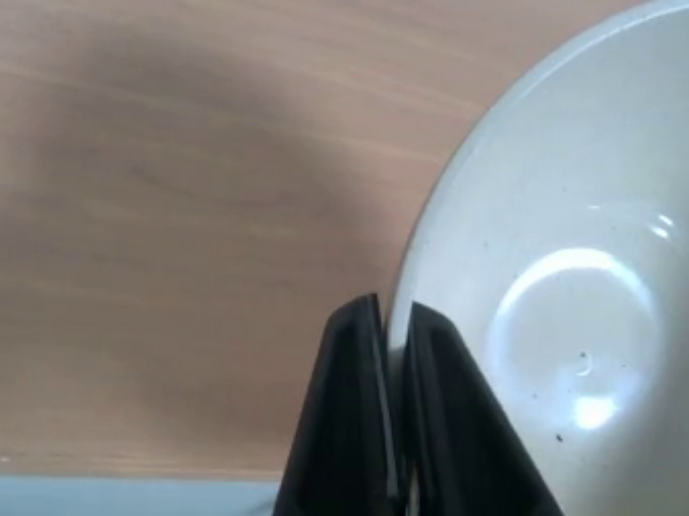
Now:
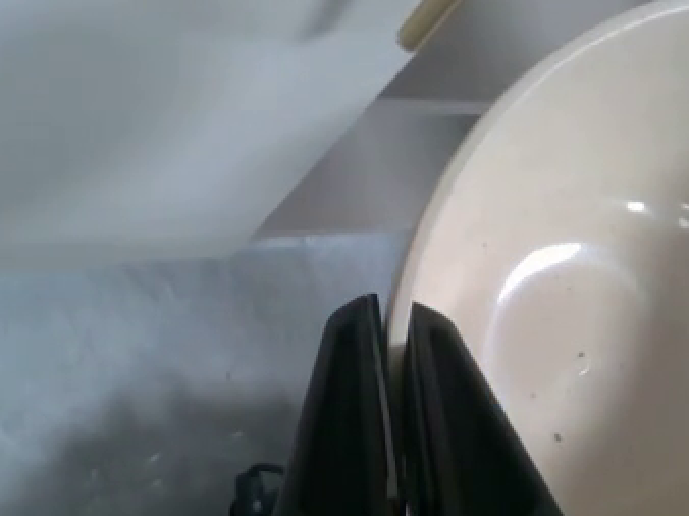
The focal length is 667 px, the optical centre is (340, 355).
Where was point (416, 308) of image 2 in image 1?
on the gripper
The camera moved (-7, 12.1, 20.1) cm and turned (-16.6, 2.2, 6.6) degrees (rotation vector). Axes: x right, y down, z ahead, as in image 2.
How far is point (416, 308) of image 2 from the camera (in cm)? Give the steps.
Same point in image 1: it moves with the camera, so can't triangulate
Estimated depth ≈ 10.5 cm
